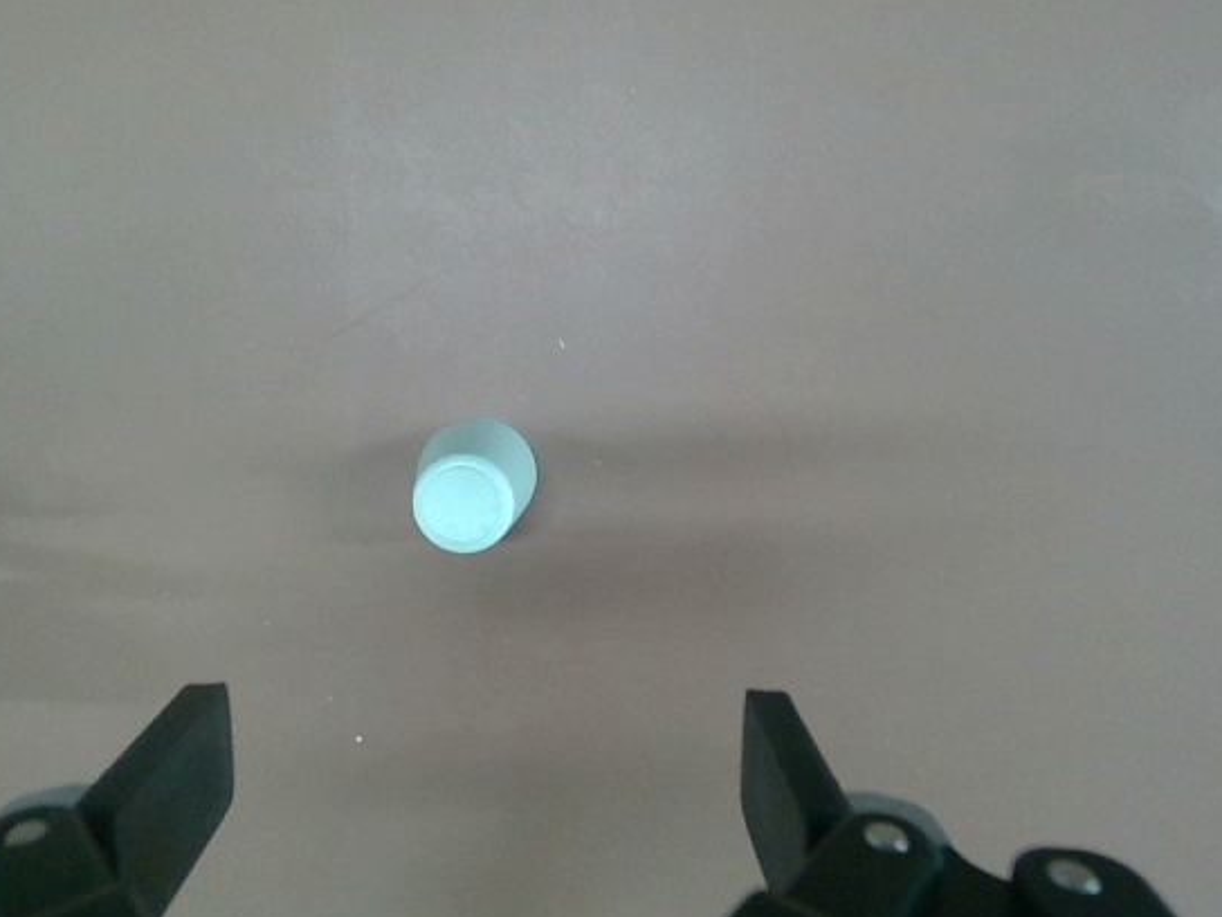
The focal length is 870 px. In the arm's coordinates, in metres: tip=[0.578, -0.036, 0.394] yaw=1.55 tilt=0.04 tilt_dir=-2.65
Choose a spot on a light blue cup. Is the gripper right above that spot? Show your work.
Light blue cup: pixel (475, 486)
Spot straight below the gripper: (543, 437)
Gap right in the image: about -0.036 m
Gap up in the image: about -0.016 m
Image right, in the arm's axes = (cos(yaw), sin(yaw)) = (cos(1.55), sin(1.55)) = (0.021, 1.000)
Image up, in the arm's axes = (-sin(yaw), cos(yaw)) = (-1.000, 0.021)
Move = gap right * image right + gap up * image up = -0.036 * (0.021, 1.000) + (-0.016) * (-1.000, 0.021) = (0.015, -0.036) m
Target = tip + move = (0.578, -0.036) + (0.015, -0.036) = (0.593, -0.072) m
Length of the move = sqrt(0.015^2 + (-0.036)^2) = 0.039 m
Lined up (within 0.02 m)? 0.039 >= 0.02, so no
